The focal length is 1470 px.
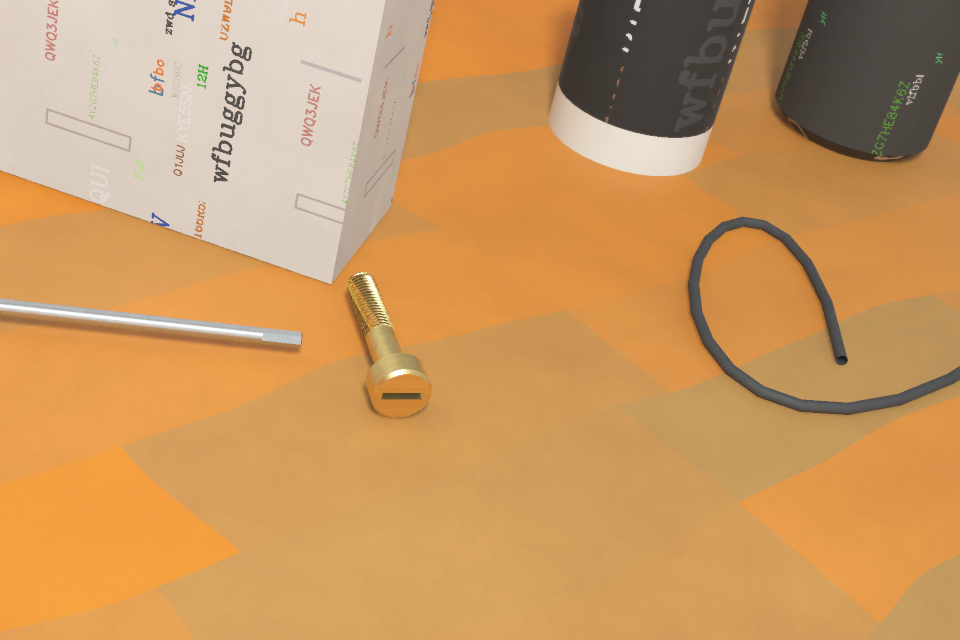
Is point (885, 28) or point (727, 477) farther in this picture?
point (885, 28)

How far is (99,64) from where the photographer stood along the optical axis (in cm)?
39.3

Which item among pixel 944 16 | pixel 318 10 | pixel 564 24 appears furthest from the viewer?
pixel 564 24

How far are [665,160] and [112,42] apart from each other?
200 millimetres

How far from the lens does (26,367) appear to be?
350 millimetres

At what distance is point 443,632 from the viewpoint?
0.308 meters

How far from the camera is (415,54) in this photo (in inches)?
16.26

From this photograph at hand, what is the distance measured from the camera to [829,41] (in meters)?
0.540

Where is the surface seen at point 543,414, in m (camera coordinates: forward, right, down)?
(0.379, 0.016, 0.024)

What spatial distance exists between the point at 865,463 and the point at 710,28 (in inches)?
6.37

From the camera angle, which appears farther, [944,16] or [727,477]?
[944,16]

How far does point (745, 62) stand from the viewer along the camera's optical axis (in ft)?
2.024

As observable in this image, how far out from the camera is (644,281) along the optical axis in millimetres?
447

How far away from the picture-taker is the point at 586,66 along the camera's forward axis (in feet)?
1.633

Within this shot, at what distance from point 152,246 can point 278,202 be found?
0.124ft

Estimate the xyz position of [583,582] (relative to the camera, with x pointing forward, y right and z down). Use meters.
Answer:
(0.330, 0.023, 0.059)

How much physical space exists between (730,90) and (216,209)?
0.259 meters

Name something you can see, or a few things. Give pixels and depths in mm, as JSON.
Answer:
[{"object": "bolt", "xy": [392, 368], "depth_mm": 357}]
